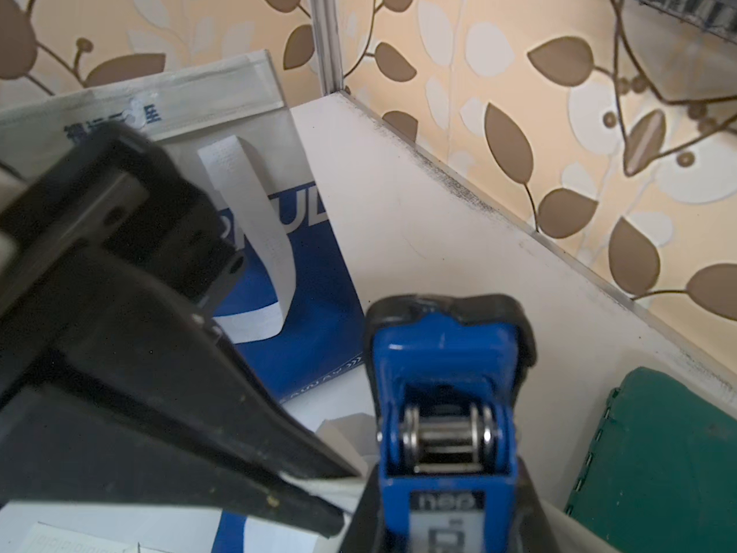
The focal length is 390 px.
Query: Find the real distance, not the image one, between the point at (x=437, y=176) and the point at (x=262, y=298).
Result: 0.386 m
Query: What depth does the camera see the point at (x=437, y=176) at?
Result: 0.603 m
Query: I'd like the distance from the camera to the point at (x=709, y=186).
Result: 0.333 m
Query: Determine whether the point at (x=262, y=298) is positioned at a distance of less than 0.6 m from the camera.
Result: yes
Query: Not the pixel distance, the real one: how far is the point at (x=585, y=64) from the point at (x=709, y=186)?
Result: 0.176 m
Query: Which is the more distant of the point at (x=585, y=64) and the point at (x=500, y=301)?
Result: the point at (x=585, y=64)
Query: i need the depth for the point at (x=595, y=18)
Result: 0.354 m
